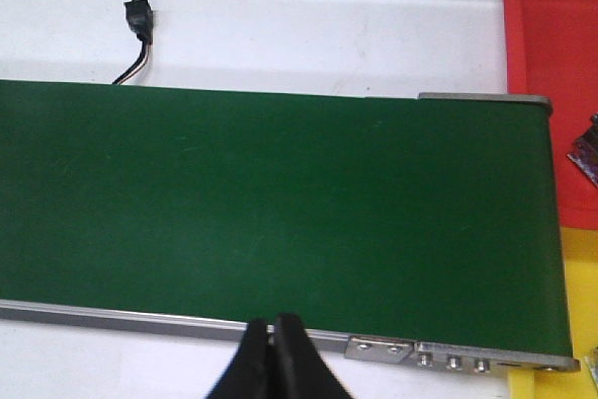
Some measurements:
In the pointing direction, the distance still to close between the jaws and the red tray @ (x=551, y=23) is 343 millimeters.
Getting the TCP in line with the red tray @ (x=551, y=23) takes 223 millimeters right and 77 millimeters up.
